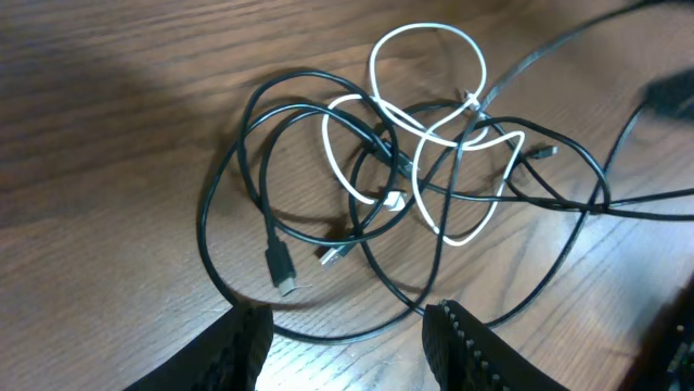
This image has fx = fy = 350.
What's the fingertip-to-target distance if the target is the small plug at [283, 273] in inches? 5.4
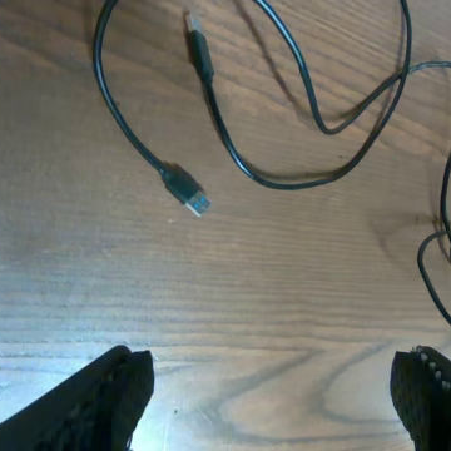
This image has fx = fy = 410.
What's the fingertip-to-target distance if the target is the small plug at [184, 187] in inches? 7.5
